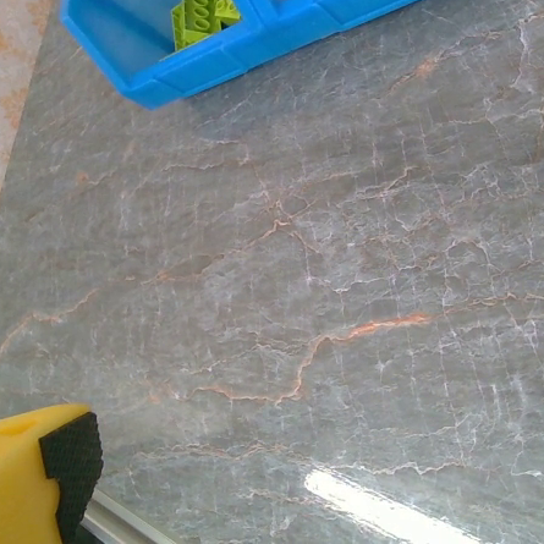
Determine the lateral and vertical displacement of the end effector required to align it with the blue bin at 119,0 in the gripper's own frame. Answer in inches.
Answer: left by 7.0 / up by 3.3
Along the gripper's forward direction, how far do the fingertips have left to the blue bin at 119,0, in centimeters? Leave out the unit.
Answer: 39.1
